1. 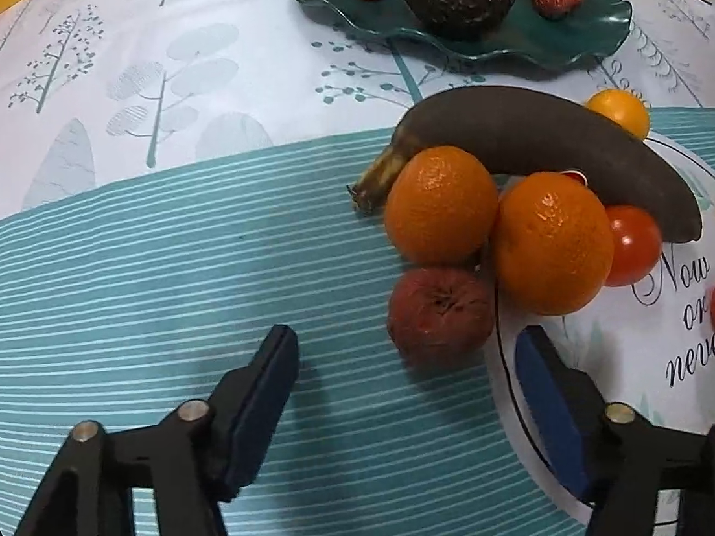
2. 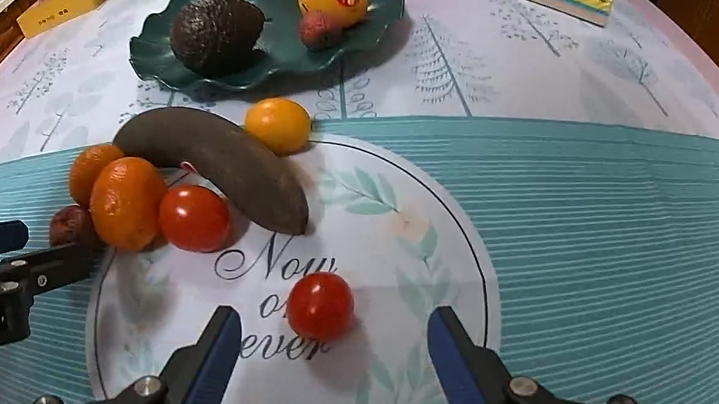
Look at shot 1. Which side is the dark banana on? right
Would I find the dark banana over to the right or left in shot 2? left
